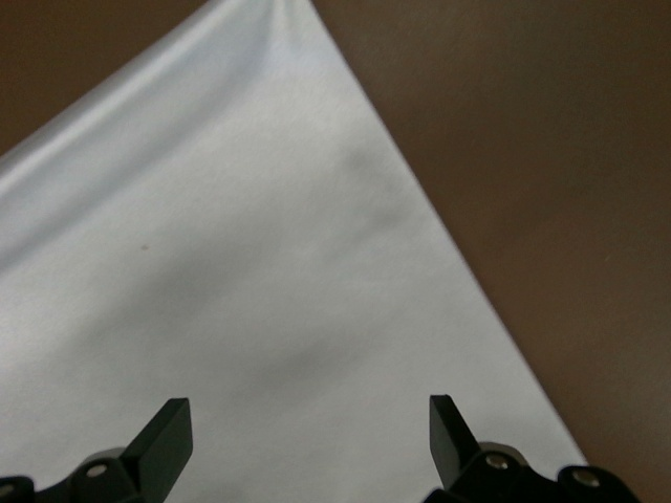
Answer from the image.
The lateral and vertical move bringing the gripper in line with the cloth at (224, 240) is 5.3 centimeters left and 5.9 centimeters up.
The axial distance from the jaws to the cloth is 7.6 centimeters.
